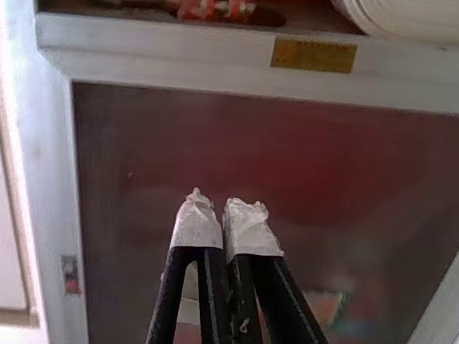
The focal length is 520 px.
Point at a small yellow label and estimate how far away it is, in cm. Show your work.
Position in the image: (311, 55)
Edge pixels: (273, 52), (353, 59)
Span in pixels = √((353 - 273)² + (59 - 52)²) = 80 px
True span ≈ 9.3 cm
Depth = focal length × true span / span in pixels = 520 × 9.3 / 80 = 60.5 cm
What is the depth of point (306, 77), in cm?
61.5
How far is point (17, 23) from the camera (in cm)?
60.3
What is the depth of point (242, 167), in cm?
70.3
